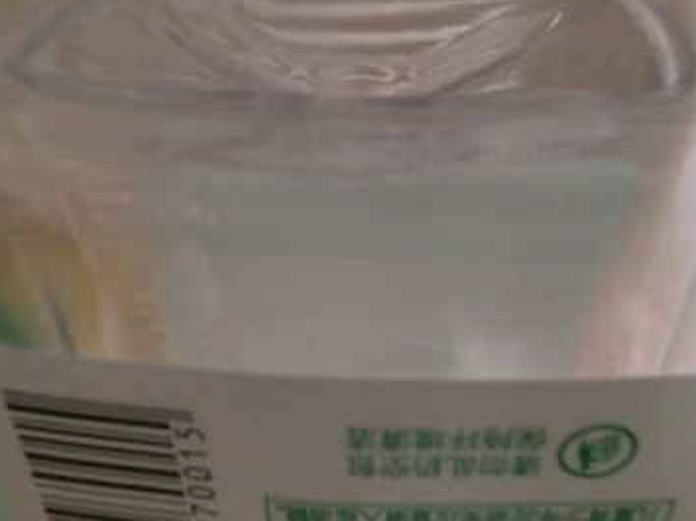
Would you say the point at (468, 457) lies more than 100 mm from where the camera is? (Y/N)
N
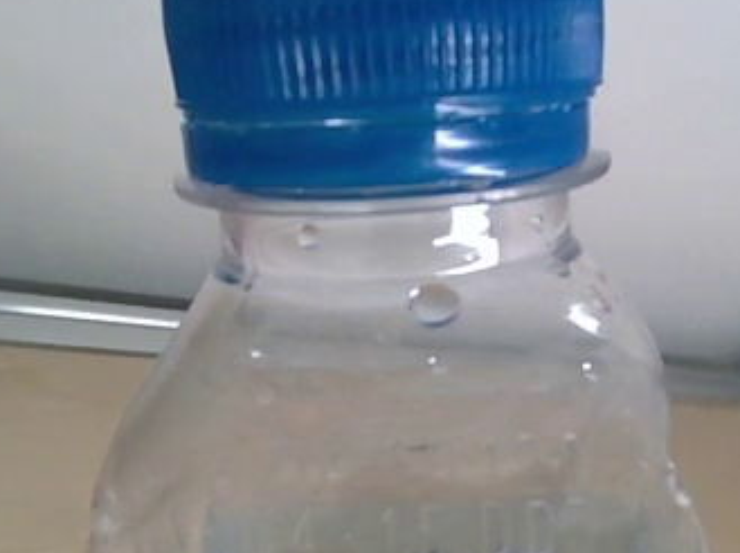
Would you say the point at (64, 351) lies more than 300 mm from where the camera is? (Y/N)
Y
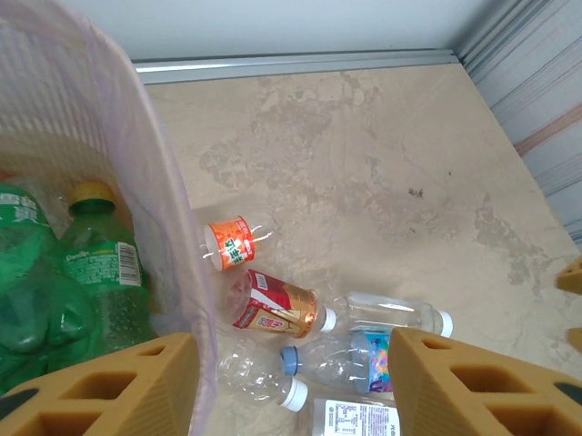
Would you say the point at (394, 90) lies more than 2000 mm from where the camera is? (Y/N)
N
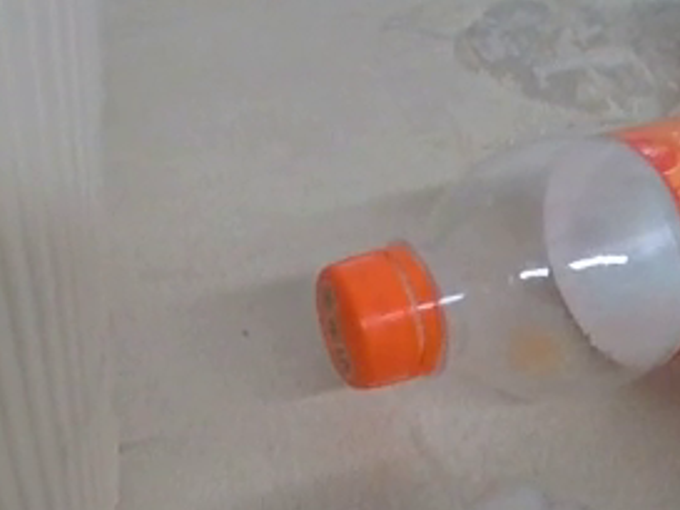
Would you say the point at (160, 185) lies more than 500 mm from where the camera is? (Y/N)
N
